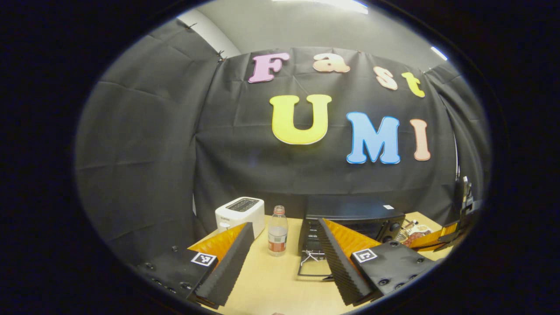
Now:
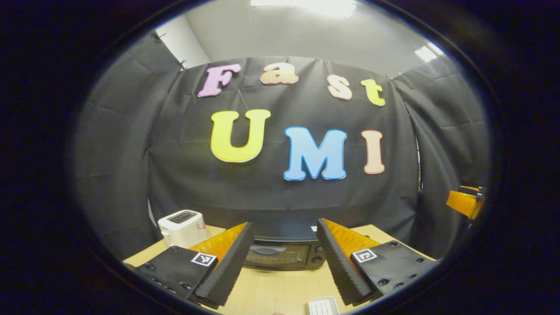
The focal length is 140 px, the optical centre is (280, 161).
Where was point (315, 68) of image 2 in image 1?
[360, 59]
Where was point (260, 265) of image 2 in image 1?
hidden
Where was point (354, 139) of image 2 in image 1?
[405, 127]
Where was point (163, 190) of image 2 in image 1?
[211, 178]
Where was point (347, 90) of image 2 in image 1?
[392, 81]
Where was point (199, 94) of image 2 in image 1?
[250, 80]
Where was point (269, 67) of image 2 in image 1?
[318, 57]
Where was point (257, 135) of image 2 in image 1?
[321, 118]
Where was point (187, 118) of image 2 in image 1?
[240, 103]
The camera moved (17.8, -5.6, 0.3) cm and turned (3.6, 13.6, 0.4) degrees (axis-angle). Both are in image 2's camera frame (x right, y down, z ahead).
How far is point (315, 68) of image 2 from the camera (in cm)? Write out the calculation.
Same point in image 1: (360, 59)
Lens distortion: too large to triangulate
Depth ≈ 87.8 cm
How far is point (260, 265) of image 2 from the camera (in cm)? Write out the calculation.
Same point in image 1: hidden, so can't triangulate
Depth ≈ 37.1 cm
